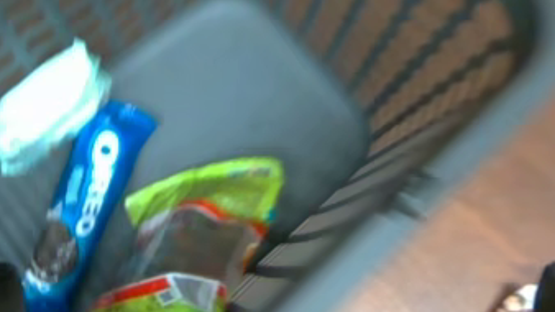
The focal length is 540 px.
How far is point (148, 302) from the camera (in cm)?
35.7
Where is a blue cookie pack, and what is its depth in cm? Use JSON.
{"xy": [117, 130], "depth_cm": 45.7}
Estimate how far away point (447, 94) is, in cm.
36.5
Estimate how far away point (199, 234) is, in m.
0.387
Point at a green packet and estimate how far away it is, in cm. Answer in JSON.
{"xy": [201, 212], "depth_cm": 40.7}
